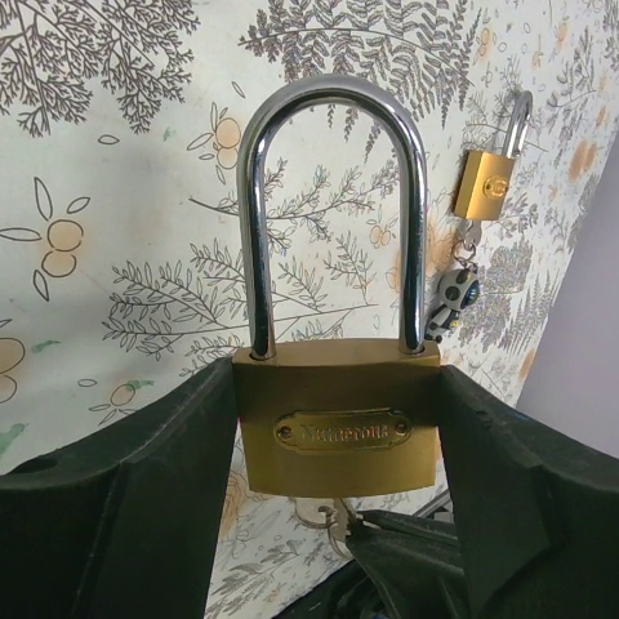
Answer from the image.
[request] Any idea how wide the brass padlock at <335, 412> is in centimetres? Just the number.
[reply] 4.6
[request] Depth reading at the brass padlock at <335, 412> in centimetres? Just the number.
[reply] 13.9
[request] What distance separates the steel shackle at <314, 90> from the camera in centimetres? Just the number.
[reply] 11.2
